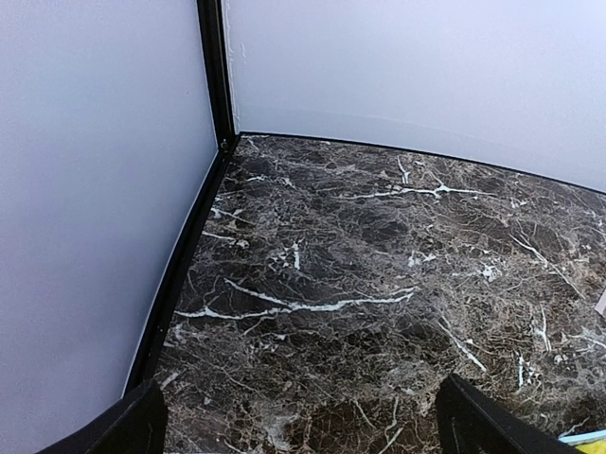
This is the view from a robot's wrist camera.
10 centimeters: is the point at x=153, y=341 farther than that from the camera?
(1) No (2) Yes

(2) Yes

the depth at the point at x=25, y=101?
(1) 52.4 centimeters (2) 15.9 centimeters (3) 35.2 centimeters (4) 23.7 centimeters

(2) 15.9 centimeters

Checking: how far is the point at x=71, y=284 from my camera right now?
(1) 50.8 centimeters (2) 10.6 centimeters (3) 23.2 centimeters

(3) 23.2 centimeters

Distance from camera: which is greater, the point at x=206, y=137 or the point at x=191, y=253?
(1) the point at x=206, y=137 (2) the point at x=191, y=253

(1) the point at x=206, y=137

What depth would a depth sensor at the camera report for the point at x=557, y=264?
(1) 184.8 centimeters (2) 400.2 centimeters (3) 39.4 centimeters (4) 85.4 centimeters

(3) 39.4 centimeters

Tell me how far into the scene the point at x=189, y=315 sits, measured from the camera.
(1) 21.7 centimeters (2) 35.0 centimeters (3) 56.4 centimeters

(2) 35.0 centimeters

